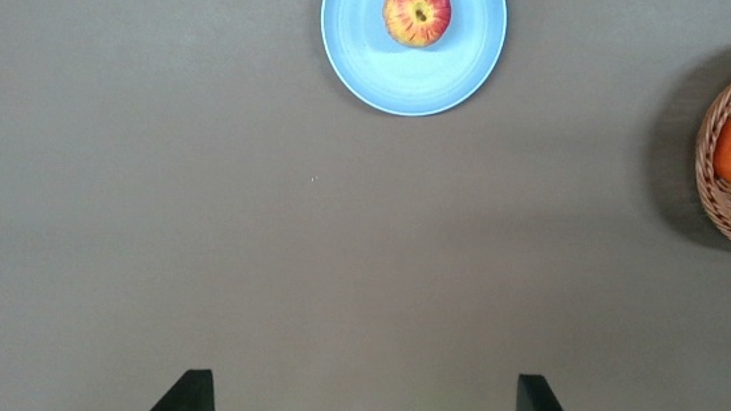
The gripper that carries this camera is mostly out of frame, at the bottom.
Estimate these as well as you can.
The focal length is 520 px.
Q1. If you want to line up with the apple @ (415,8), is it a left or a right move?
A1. right

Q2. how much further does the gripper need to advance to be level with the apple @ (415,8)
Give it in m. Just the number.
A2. 0.365

